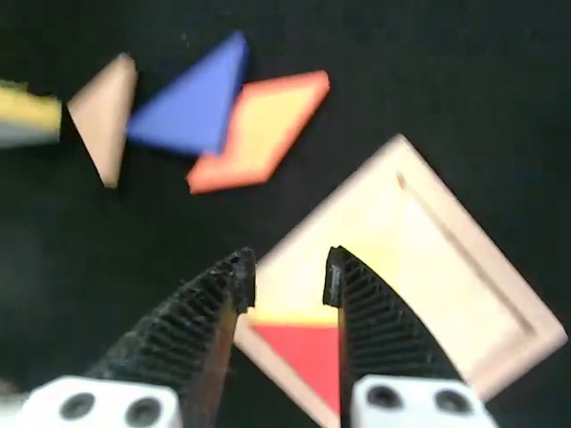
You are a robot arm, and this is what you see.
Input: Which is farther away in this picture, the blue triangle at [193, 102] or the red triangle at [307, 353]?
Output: the red triangle
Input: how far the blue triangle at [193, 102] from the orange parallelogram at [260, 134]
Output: ~3.2 centimeters
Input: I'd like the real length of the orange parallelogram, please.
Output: ~6.4 centimeters
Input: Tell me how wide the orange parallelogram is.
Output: ~3.0 centimeters
